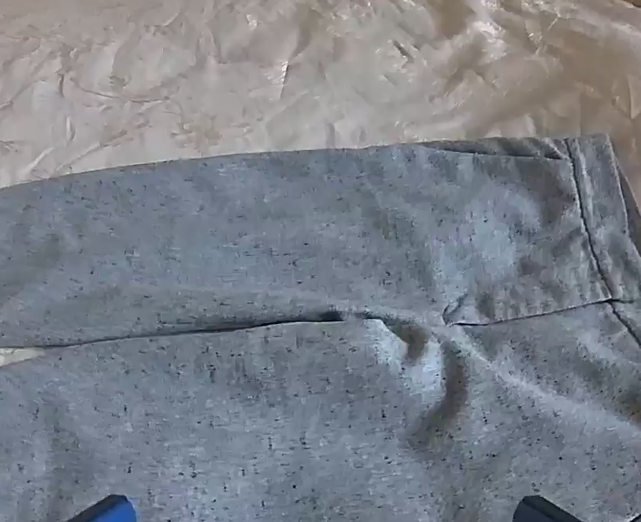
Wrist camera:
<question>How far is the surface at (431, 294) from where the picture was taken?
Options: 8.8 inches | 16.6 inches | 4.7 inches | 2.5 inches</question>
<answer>16.6 inches</answer>
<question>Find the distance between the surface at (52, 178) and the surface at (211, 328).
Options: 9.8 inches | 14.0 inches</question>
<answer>9.8 inches</answer>
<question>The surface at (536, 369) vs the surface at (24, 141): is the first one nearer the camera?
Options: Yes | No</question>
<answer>Yes</answer>
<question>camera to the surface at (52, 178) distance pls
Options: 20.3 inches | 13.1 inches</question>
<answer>20.3 inches</answer>
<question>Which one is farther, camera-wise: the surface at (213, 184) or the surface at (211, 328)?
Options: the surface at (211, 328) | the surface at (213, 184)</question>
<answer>the surface at (213, 184)</answer>
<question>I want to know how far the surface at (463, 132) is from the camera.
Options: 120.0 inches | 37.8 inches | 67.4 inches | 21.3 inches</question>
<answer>21.3 inches</answer>
